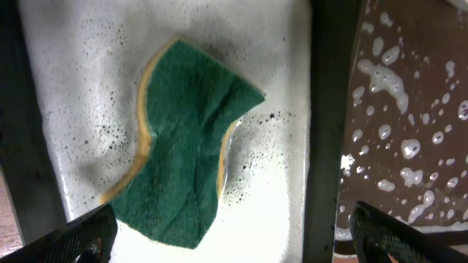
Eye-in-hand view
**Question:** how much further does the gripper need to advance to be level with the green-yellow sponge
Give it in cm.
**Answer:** About 7.1cm

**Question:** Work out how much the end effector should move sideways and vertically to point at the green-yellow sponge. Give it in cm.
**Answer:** 2.4cm to the left, then 2.7cm up

